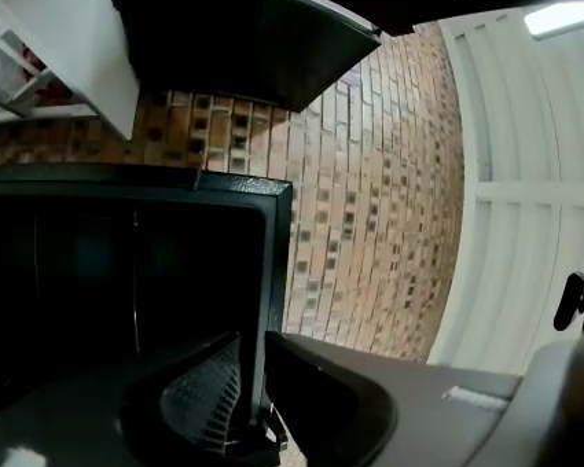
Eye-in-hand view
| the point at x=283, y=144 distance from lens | 63cm |
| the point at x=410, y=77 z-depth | 90cm |
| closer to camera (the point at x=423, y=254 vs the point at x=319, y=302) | The point at x=319, y=302 |
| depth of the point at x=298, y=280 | 71cm |
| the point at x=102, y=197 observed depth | 15cm |
